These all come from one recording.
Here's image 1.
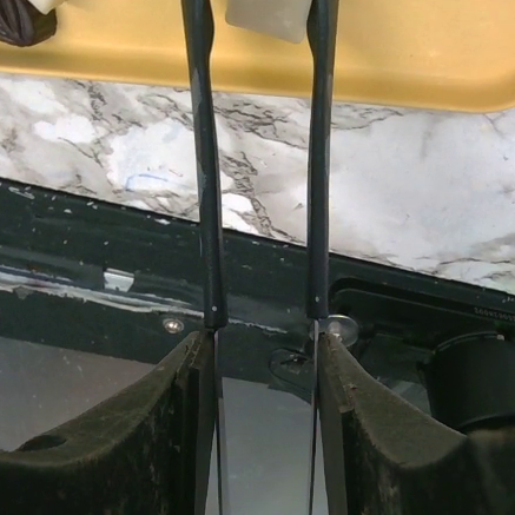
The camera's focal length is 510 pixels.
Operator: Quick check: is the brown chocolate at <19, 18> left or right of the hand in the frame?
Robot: Left
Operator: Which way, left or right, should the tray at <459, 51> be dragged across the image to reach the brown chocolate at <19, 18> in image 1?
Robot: Left
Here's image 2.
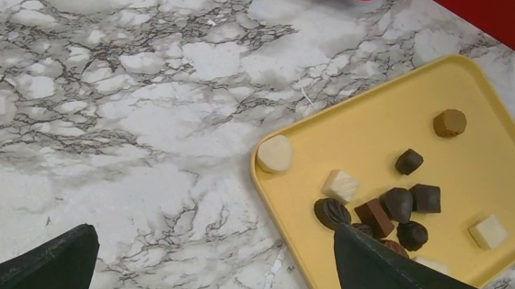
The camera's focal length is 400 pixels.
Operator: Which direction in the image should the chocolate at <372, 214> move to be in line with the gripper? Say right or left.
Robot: Left
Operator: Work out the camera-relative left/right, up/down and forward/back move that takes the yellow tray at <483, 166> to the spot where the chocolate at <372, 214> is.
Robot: Left by 0.144 metres, down by 0.046 metres, back by 0.066 metres
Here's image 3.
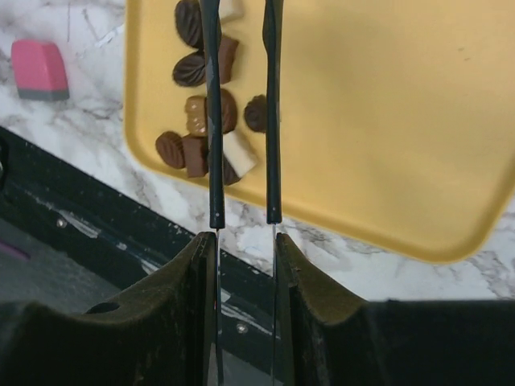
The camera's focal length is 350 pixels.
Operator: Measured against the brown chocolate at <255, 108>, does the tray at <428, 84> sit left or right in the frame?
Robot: Right
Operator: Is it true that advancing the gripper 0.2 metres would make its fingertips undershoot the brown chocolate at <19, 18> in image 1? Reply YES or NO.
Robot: NO
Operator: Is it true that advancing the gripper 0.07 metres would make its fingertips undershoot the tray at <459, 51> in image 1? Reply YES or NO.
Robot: YES
